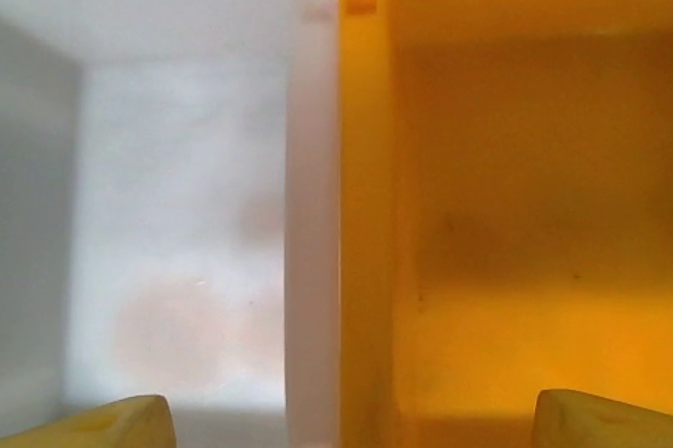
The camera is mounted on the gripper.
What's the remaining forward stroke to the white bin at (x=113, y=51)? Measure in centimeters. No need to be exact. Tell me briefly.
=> Something like 13 cm.
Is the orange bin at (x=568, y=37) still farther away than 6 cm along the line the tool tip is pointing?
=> yes
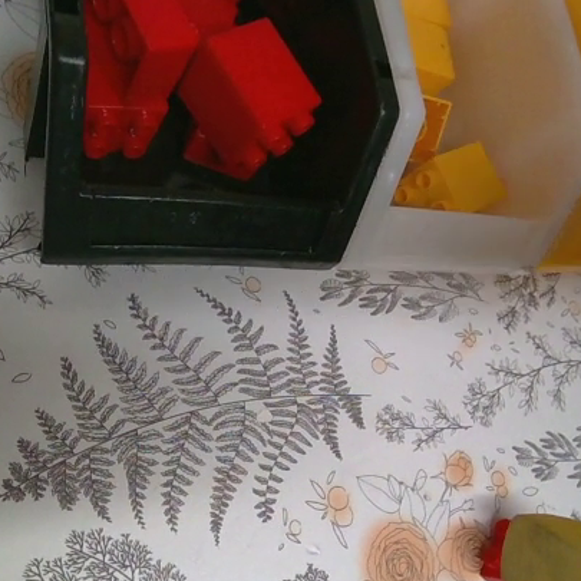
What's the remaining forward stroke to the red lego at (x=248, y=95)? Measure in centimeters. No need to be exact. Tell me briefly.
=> Something like 15 cm.
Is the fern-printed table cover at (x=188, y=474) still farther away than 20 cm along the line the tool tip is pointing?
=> no
